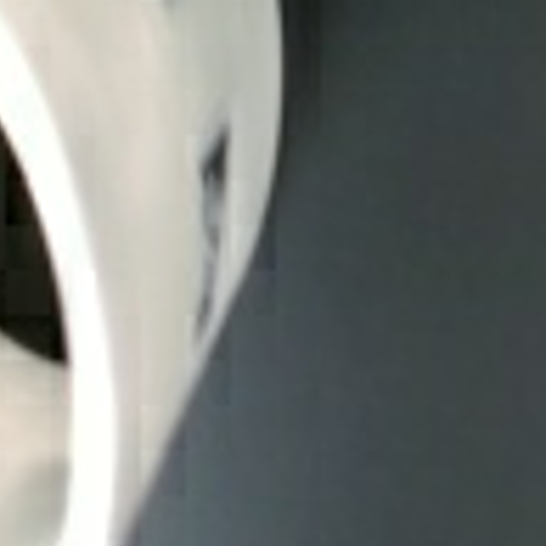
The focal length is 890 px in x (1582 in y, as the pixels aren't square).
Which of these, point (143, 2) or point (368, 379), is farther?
point (368, 379)

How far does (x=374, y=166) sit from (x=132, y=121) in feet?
0.299

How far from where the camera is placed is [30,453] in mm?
178

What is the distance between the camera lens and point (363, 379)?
20.5 centimetres

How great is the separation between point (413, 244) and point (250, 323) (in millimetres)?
39

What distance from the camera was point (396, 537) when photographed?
21.2cm

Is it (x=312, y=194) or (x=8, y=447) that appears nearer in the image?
(x=8, y=447)

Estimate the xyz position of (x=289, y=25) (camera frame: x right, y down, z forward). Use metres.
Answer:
(0.004, -0.030, 0.192)

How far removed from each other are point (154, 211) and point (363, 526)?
10.9 cm

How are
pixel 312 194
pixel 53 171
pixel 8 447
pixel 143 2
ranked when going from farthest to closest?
pixel 312 194
pixel 8 447
pixel 143 2
pixel 53 171

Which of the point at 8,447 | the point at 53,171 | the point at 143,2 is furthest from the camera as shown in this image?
the point at 8,447

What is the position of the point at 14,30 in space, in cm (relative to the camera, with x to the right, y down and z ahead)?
(-2.8, -1.5, 9.9)

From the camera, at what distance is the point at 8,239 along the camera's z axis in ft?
0.667

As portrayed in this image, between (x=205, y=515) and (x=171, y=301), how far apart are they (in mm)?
96

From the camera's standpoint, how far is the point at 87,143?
10.4cm

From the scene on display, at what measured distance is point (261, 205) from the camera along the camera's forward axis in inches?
7.46

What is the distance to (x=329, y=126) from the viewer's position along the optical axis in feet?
0.641

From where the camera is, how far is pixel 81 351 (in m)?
0.101

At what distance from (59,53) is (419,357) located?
0.118m

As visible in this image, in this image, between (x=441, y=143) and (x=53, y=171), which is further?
(x=441, y=143)

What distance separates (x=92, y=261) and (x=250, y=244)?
0.289ft

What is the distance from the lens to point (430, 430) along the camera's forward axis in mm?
206

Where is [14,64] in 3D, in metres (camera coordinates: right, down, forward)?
(-0.028, -0.013, 0.099)
